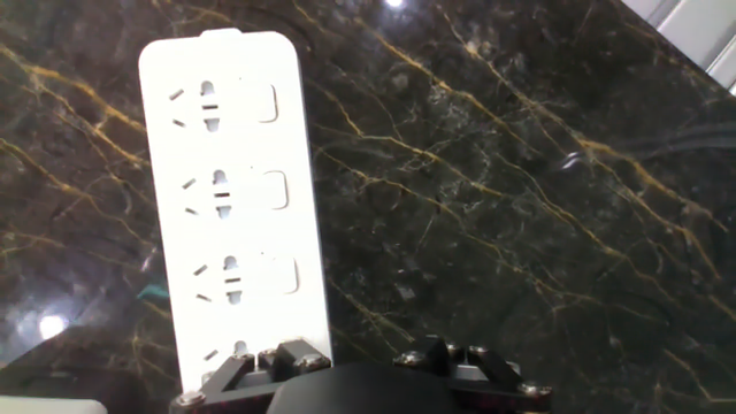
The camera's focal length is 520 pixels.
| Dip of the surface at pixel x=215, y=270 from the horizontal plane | 1 degree |
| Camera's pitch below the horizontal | 84 degrees |
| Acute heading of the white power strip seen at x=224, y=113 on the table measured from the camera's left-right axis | 84 degrees |
